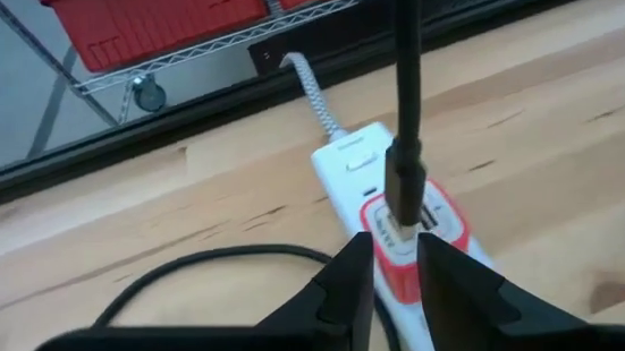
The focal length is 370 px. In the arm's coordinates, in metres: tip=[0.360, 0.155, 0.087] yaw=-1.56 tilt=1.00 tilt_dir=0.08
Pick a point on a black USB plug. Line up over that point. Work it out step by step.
Black USB plug: pixel (404, 182)
Where the gripper would land: (396, 268)
Error right in the image ≈ 0.004 m
Error up in the image ≈ 0.016 m
Image right, in the arm's axes = (cos(yaw), sin(yaw)) = (cos(-1.56), sin(-1.56)) = (0.011, -1.000)
Image up, in the arm's axes = (-sin(yaw), cos(yaw)) = (1.000, 0.011)
Move = error right × image right + error up × image up = 0.004 × (0.011, -1.000) + 0.016 × (1.000, 0.011) = (0.016, -0.004) m
Target = tip + move = (0.360, 0.155) + (0.016, -0.004) = (0.376, 0.151) m
Distance to move = √(0.016² + (-0.004)²) = 0.016 m
Lined up already (within 0.02 m)? 0.016 < 0.02, so yes
